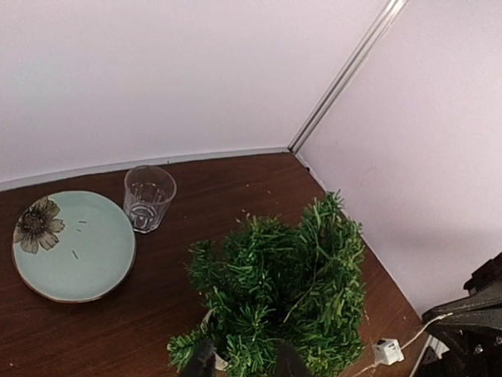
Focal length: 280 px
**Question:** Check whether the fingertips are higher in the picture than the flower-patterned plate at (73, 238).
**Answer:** no

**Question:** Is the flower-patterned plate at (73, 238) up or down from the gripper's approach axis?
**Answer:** down

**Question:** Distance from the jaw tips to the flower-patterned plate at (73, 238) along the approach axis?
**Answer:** 25.9 centimetres

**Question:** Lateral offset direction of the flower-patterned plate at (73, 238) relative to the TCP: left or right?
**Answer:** left

